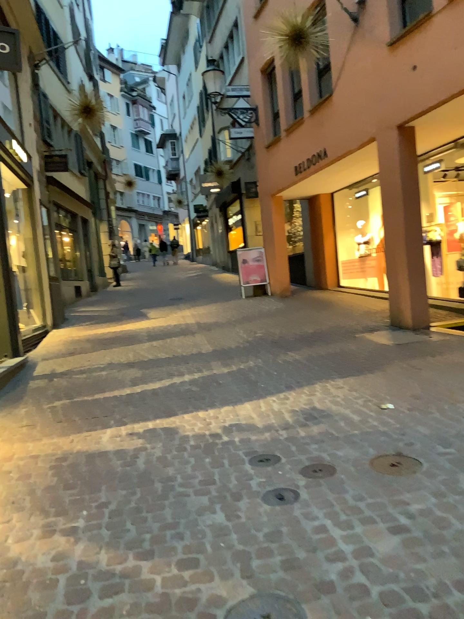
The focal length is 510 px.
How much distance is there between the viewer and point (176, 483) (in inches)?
110

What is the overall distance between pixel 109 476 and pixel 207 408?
4.15ft

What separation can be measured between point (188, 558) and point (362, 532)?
752 mm

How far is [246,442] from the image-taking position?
333 centimetres

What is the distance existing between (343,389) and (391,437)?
1085 millimetres

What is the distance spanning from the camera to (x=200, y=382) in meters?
4.84

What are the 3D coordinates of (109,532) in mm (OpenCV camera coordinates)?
(-560, 1050, 2348)

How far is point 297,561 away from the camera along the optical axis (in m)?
2.06

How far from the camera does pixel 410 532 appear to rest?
217 centimetres

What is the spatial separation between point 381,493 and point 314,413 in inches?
49.6

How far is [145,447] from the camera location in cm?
335

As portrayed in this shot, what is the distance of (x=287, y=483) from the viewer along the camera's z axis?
8.89ft

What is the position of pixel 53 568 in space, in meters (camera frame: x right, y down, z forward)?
(-0.73, 1.09, 2.10)

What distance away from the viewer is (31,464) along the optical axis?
3213mm

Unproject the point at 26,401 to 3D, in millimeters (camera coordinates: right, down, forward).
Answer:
(-1866, 901, 4680)

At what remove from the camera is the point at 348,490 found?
8.44 ft
